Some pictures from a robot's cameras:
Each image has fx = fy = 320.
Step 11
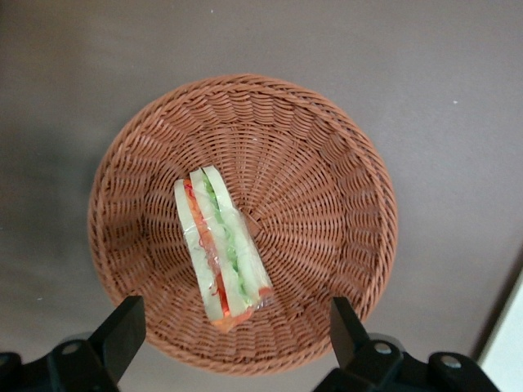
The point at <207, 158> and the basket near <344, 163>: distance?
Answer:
13.7cm
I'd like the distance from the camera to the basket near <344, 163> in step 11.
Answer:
30.3cm
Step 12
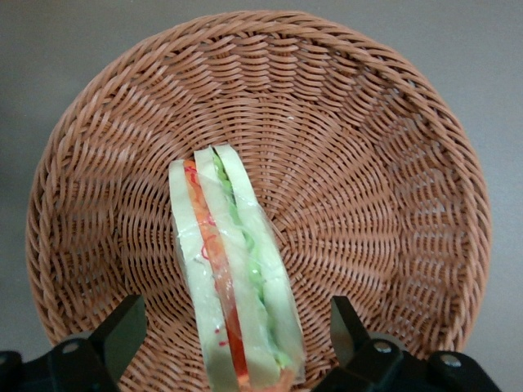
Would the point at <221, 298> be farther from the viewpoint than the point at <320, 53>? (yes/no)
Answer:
no
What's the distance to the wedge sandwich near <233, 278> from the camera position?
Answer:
15.3cm
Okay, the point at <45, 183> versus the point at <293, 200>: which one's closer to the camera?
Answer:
the point at <45, 183>
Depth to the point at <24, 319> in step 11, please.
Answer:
37.4cm
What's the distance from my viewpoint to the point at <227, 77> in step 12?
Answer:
21.8cm
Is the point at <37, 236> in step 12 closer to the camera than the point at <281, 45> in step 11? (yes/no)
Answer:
yes
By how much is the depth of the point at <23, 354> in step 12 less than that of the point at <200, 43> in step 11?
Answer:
6.6cm
